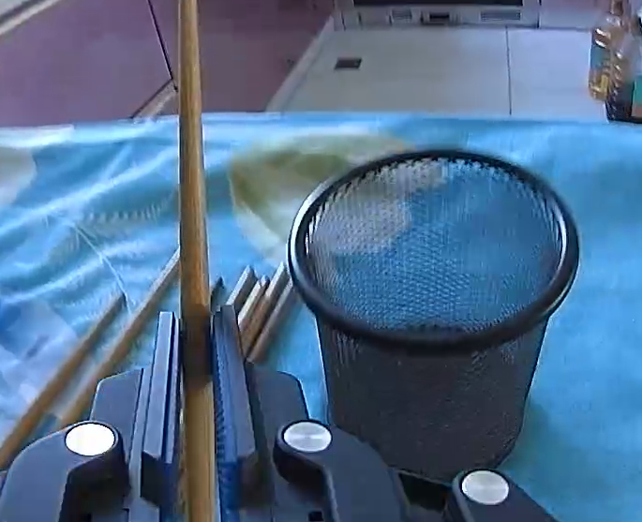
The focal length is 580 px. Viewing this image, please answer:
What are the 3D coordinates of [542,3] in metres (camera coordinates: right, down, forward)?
(0.962, -1.000, 2.081)

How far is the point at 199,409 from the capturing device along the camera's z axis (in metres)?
0.11

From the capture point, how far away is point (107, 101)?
3.280 feet

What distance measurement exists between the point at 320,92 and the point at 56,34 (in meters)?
1.23

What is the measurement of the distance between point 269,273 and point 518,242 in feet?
0.49

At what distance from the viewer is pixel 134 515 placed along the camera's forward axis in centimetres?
6.5

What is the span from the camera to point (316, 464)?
2.97 inches

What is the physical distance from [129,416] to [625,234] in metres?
0.28

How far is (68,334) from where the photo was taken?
28.1 centimetres

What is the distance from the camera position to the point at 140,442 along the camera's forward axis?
7.7 cm

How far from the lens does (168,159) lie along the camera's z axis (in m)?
0.37

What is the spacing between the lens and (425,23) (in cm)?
229.2

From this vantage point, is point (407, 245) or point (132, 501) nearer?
point (132, 501)

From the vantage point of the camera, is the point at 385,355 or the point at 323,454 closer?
the point at 323,454

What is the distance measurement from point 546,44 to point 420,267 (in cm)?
220.0

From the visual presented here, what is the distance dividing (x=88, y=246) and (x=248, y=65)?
1.40 m

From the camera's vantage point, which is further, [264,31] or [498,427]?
[264,31]

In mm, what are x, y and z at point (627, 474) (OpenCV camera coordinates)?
(123, 84, 191)

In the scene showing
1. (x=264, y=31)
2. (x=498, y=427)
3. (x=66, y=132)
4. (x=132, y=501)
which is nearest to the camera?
(x=132, y=501)

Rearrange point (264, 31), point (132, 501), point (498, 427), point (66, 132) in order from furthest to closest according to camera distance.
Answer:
point (264, 31) > point (66, 132) > point (498, 427) > point (132, 501)

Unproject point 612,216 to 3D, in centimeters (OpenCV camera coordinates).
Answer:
(16.1, -1.9, 28.6)

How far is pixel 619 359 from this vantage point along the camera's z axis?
0.754 ft

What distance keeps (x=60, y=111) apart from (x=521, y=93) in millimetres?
1487
